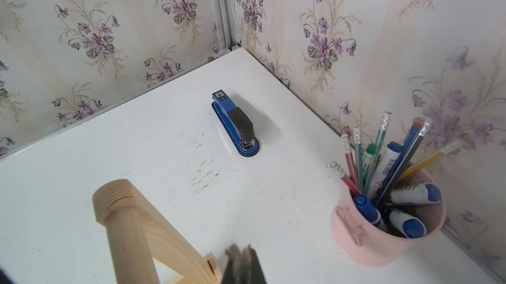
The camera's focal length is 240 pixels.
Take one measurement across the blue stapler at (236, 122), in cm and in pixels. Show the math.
Physical size ~ 14.4 cm
Endpoints: (218, 91), (254, 154)
Size in pixels = sqrt((254 - 218)**2 + (154 - 91)**2) = 73 px
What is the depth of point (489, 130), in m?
0.261
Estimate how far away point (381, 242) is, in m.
0.246
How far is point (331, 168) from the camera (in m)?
0.405
